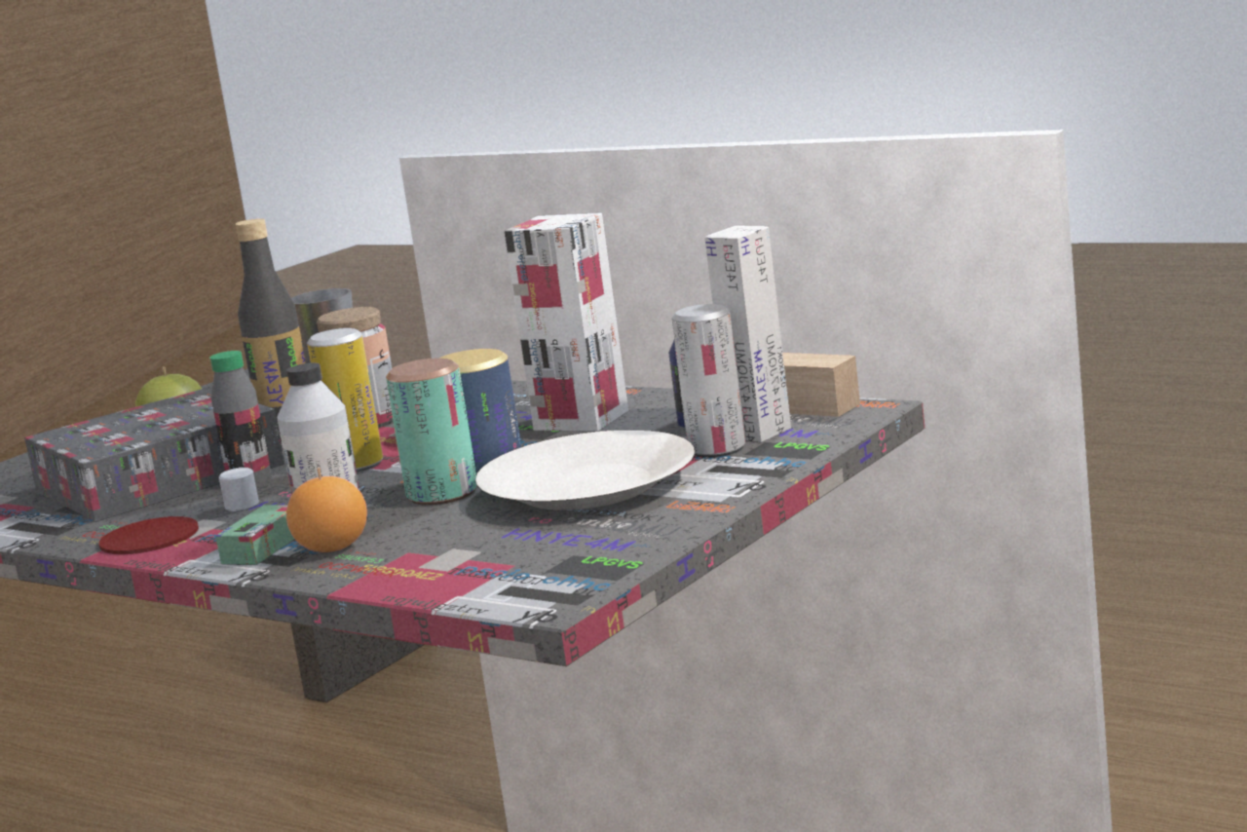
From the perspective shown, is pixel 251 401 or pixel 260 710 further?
pixel 260 710

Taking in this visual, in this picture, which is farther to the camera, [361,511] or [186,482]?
[186,482]

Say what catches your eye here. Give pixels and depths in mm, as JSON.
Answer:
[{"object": "can", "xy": [432, 431], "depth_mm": 1713}, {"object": "box", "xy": [254, 537], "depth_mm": 1634}]

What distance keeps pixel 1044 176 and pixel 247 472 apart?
2.985 feet

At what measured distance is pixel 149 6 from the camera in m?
6.428

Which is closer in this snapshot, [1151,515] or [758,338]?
[758,338]

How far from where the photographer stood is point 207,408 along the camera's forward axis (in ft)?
6.414

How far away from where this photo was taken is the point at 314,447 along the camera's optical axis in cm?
171.3

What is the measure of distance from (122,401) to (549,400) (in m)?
4.305

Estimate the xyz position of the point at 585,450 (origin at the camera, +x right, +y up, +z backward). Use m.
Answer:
(-0.035, -0.032, -1.795)

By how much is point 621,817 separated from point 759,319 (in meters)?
1.171

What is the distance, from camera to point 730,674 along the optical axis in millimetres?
2538

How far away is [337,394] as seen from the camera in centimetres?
184.8

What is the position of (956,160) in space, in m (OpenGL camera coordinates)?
(0.369, 0.284, -2.134)

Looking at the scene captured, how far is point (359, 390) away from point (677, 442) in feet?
1.064

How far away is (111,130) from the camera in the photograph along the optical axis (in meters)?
6.170

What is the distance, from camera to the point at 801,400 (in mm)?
1859

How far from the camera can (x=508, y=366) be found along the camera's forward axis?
5.873ft
